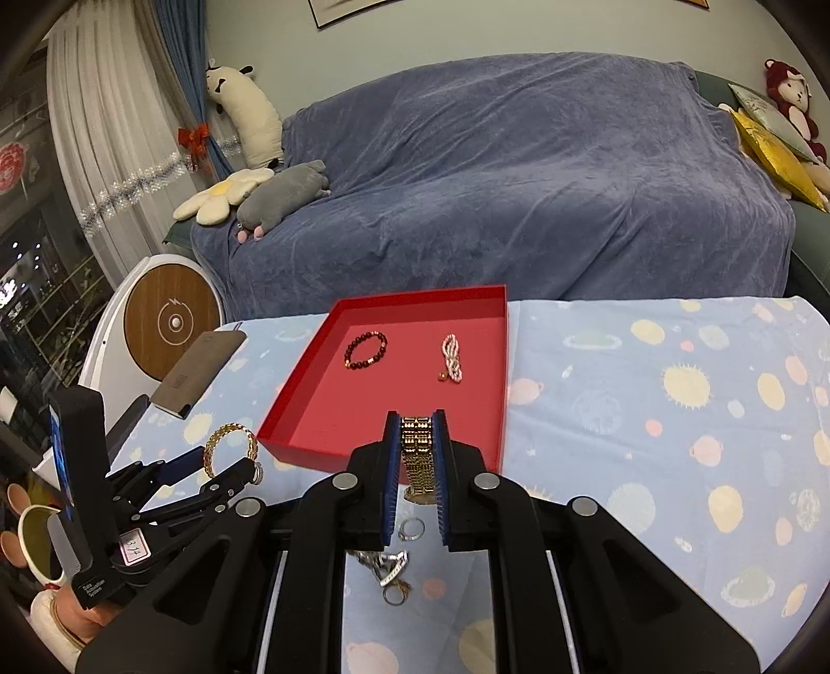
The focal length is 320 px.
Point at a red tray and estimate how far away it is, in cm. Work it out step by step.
Location: (291, 394)
Endpoints: (287, 379), (506, 378)
Apparent size = √((506 - 287)² + (379 - 378)²) = 219 px
Actual size ≈ 24.8 cm
Depth = focal length · actual size / apparent size = 320 · 24.8 / 219 = 36.2 cm
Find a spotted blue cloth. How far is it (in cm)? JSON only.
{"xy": [649, 415], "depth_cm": 24.2}
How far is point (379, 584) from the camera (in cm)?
19.9
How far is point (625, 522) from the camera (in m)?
0.18
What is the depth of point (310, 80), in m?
1.23
